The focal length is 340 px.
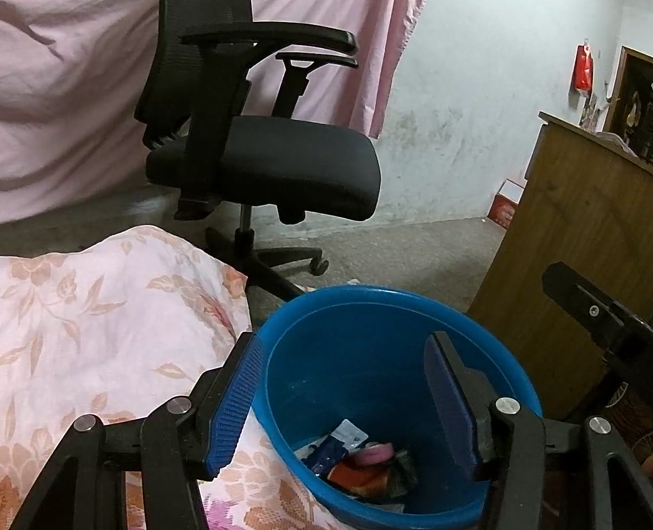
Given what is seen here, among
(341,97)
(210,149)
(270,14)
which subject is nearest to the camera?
(210,149)

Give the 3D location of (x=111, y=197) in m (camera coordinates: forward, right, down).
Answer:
(0.855, -0.650, -0.197)

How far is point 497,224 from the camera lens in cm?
202.0

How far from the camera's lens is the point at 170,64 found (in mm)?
422

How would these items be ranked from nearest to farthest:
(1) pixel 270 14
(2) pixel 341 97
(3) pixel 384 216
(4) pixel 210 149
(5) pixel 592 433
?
(5) pixel 592 433
(4) pixel 210 149
(1) pixel 270 14
(2) pixel 341 97
(3) pixel 384 216

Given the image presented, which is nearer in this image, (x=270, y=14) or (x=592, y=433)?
(x=592, y=433)

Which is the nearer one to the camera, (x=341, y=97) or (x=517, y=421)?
(x=517, y=421)

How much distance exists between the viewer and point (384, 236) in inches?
59.62

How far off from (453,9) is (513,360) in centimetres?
143.2

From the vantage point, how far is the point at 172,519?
4.3cm

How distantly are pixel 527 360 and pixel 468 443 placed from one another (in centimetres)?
78.6

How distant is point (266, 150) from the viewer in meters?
0.55

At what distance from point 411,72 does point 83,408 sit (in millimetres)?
1407

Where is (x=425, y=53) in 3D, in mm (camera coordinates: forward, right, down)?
(1134, 393, -854)

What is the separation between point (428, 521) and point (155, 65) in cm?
62.5

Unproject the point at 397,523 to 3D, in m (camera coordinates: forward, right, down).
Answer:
(0.155, 0.040, 0.155)

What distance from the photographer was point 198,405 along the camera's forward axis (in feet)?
0.25

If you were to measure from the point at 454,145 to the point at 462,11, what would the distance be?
67.7cm

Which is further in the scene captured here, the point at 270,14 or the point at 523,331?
the point at 270,14

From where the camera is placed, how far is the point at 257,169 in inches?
18.81

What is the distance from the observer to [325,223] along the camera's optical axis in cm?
138.1

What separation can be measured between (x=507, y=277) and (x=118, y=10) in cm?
116.1

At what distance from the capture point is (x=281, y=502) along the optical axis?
0.417 feet
